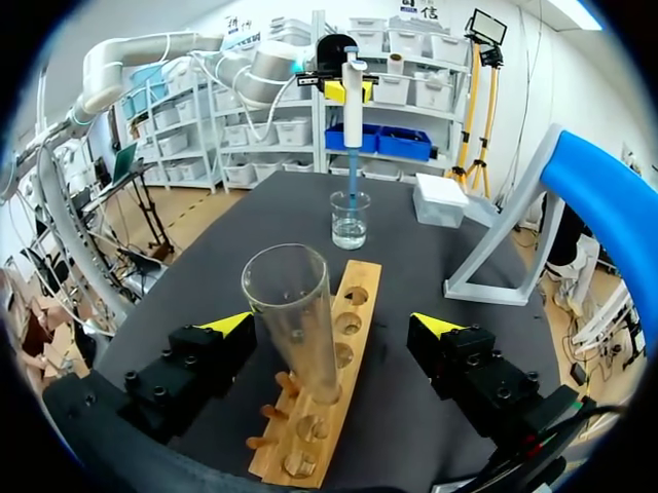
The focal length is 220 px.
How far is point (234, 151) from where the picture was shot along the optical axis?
1.966m

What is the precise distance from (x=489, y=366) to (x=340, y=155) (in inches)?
84.36

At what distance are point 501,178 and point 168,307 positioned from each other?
2708 mm

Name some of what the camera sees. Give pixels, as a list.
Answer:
- clear test tube (296, 319)
- rack (327, 432)

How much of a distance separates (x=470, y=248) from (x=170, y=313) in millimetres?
541

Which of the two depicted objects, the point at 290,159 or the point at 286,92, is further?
the point at 290,159

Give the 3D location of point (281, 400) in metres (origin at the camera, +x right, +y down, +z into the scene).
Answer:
(-0.051, 0.159, 0.168)

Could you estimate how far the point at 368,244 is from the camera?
0.379 m

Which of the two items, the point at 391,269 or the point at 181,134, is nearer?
the point at 391,269

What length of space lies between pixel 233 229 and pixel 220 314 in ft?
0.691

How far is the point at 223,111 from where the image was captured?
168.9 centimetres

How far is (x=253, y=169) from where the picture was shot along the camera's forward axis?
6.924 feet

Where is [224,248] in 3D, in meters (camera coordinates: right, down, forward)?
(-0.205, 0.015, 0.375)

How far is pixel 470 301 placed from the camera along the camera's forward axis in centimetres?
26.9

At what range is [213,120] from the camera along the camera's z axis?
1765mm

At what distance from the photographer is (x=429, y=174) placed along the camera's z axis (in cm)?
192.8

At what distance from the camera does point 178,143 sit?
7.490 feet

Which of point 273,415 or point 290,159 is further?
point 290,159
